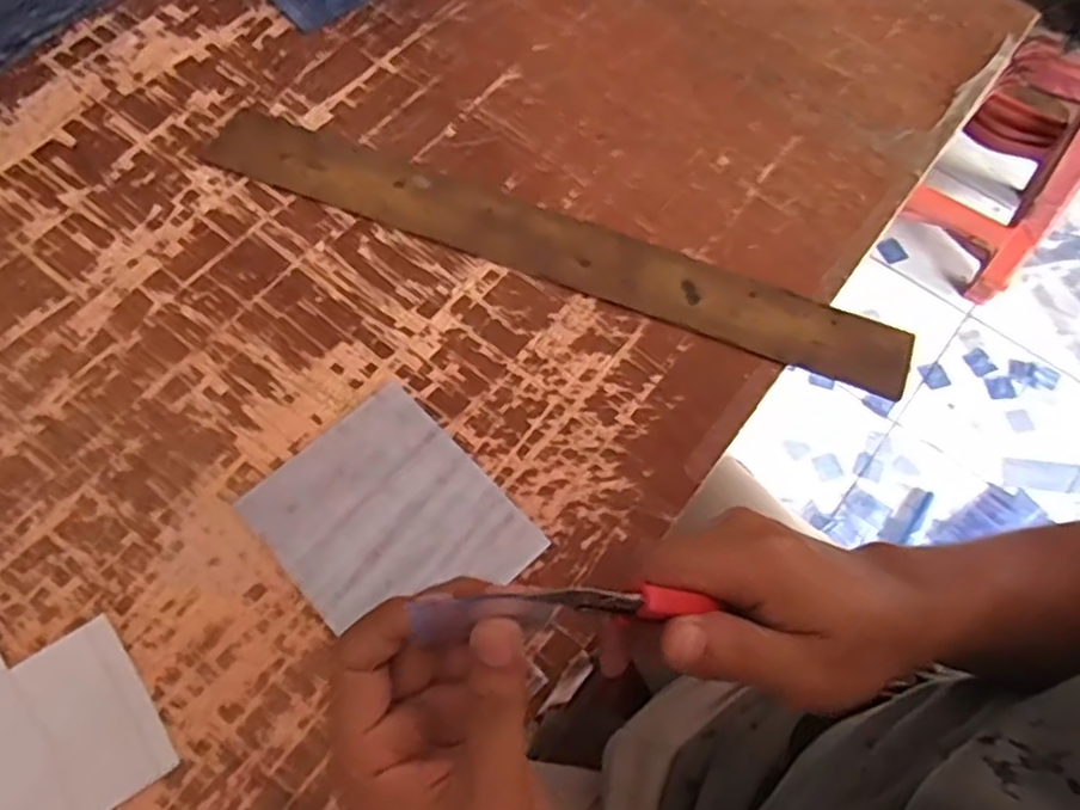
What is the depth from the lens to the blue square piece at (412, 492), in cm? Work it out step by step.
Opposite edges: (367, 399), (511, 582)
Physical size across the line of sight ≈ 12.0 cm
Size in the image = √((511 - 367)² + (582 - 399)²) = 233 px
Focal length ≈ 770 px
Distance = focal length × physical size / size in the image = 770 × 12.0 / 233 = 39.7 cm
